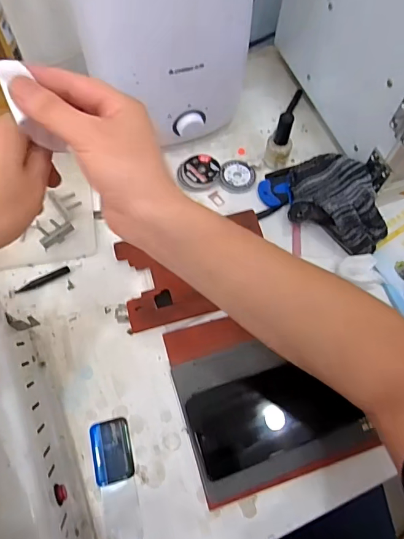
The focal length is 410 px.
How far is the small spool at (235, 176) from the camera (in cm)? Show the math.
Endpoints: (219, 176), (256, 176)
Actual size: about 4.8 cm
Size in pixels = 256 - 219 = 37 px
Depth = focal length * actual size / size in pixels = 410 * 4.8 / 37 = 53.2 cm
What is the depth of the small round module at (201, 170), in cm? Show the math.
Endpoints: (176, 172), (220, 172)
Actual size: about 5.6 cm
Size in pixels = 220 - 176 = 44 px
Depth = focal length * actual size / size in pixels = 410 * 5.6 / 44 = 52.2 cm
